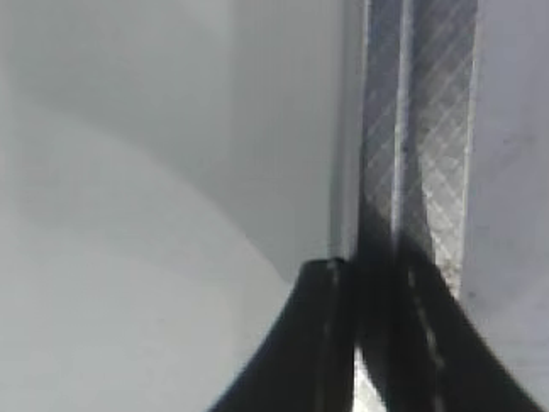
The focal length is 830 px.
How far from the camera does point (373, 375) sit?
0.424 feet

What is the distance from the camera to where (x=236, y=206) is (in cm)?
12.0

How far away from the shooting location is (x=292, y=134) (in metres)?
0.115

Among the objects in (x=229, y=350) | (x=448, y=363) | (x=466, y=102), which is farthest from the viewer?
(x=229, y=350)

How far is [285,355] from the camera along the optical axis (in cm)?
9.2

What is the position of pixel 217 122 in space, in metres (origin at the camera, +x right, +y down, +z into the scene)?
(-0.008, -0.011, 0.115)

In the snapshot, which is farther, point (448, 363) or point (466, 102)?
point (466, 102)

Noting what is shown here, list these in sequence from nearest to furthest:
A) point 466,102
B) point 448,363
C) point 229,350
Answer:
point 448,363
point 466,102
point 229,350

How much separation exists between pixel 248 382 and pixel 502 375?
1.03 inches

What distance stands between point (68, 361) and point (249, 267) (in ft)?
0.099

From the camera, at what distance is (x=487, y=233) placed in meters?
0.118

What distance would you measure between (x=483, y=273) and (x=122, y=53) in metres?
0.060

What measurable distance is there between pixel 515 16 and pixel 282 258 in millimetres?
48

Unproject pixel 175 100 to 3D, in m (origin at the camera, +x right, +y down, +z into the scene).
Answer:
(-0.013, -0.014, 0.113)

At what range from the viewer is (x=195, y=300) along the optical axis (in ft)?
0.417

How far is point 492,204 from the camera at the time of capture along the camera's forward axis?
116 millimetres

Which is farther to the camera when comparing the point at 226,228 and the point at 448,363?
the point at 226,228

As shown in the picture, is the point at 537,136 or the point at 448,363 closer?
the point at 448,363

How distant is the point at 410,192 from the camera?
0.115 m

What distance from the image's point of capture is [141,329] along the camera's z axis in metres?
0.129

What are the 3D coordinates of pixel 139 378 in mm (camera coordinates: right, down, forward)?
(-20, 26, 133)

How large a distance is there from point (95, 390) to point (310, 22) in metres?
0.065
